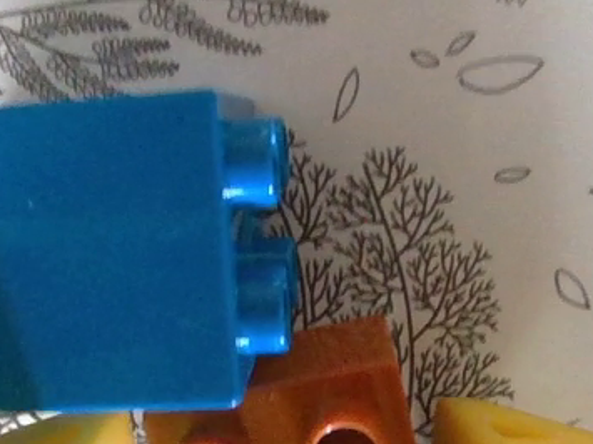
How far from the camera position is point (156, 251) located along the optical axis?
0.208 feet

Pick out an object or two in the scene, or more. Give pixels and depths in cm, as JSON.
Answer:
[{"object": "tabletop", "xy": [572, 34], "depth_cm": 8.8}, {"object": "blue brick", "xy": [54, 251], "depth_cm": 6.4}]

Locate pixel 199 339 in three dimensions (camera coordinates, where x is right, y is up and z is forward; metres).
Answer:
(-0.010, -0.012, 0.065)

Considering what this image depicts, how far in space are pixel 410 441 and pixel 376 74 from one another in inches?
1.88

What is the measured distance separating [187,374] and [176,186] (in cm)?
1.9

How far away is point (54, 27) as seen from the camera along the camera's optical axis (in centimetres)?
9.1

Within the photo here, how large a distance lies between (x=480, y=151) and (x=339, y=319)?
3.1 centimetres

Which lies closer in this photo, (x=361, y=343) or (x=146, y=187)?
(x=146, y=187)

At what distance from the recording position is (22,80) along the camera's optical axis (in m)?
0.093

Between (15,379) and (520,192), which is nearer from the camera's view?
(15,379)

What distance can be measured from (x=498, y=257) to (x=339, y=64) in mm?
35

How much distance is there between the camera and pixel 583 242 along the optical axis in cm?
9.2

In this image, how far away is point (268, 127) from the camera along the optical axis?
0.217ft

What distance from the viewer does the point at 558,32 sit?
0.088 metres

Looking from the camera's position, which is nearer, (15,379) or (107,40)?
(15,379)

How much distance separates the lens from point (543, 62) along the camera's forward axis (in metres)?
0.089

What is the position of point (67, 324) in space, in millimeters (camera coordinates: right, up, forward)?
(-23, -10, 65)

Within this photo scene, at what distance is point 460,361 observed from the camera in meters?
0.096
